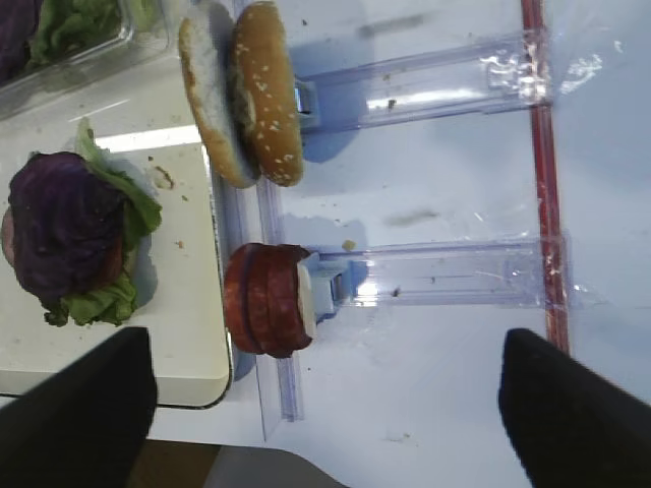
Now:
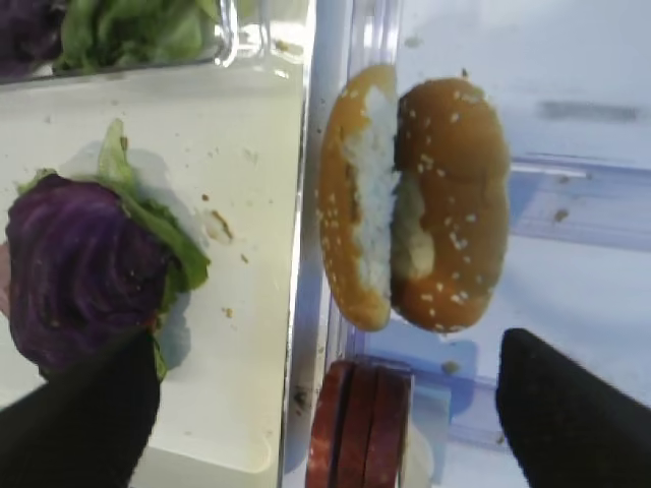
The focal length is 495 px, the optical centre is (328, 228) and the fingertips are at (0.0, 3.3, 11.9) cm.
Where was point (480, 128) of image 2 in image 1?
[264, 16]
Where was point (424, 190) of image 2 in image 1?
[241, 65]
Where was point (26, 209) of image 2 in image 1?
[20, 179]
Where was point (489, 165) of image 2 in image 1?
[273, 33]
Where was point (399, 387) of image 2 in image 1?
[291, 248]
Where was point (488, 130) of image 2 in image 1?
[269, 16]
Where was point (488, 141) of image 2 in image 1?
[271, 20]
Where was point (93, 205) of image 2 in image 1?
[64, 166]
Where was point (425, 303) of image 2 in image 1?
[262, 142]
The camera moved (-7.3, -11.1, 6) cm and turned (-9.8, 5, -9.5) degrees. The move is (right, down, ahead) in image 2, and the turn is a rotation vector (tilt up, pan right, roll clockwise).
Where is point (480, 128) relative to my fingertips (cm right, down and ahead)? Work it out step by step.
Same point in image 1: (264, 16)
Lens distortion: small
With the camera's turn undone = (264, 16) rotated by (9.8, -5, 9.5) degrees = (259, -109)
Parallax in y = -109 - 128 = -237 px
Pixels from centre = -109 - 228 = -337 px
Depth = (focal length * move down - pixels from centre * move ahead) / parallax = (495 * (-11.1) - (-337) * 6) / (-237) = (-5494.5 - (-2022)) / (-237) = -3472.5 / (-237) = 14.7 cm
Right of the camera = (x - centre x) * depth / focal length = (480 - 328) * 14.7 / 495 = 4.5 cm
Down from the camera = (y - centre y) * depth / focal length = (128 - 228) * 14.7 / 495 = -3.0 cm
Offset = (right, down, depth) - fingertips = (4.5, -3.0, 14.7) - (0.0, 3.3, 11.9) = (4.5, -6.3, 2.8) cm
Between the fingers? no
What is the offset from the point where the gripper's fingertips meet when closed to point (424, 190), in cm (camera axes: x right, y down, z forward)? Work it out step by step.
Same point in image 1: (241, 65)
Lens distortion: small
With the camera's turn undone = (241, 65) rotated by (9.8, -5, 9.5) degrees = (226, -57)
Parallax in y = -57 - 190 = -247 px
Pixels from centre = -57 - 228 = -285 px
Depth = (focal length * move down - pixels from centre * move ahead) / parallax = (495 * (-11.1) - (-285) * 6) / (-247) = (-5494.5 - (-1710)) / (-247) = -3784.5 / (-247) = 15.3 cm
Right of the camera = (x - centre x) * depth / focal length = (424 - 328) * 15.3 / 495 = 3.0 cm
Down from the camera = (y - centre y) * depth / focal length = (190 - 228) * 15.3 / 495 = -1.2 cm
Offset = (right, down, depth) - fingertips = (3.0, -1.2, 15.3) - (0.0, 3.3, 11.9) = (3.0, -4.5, 3.4) cm
Between the fingers? no
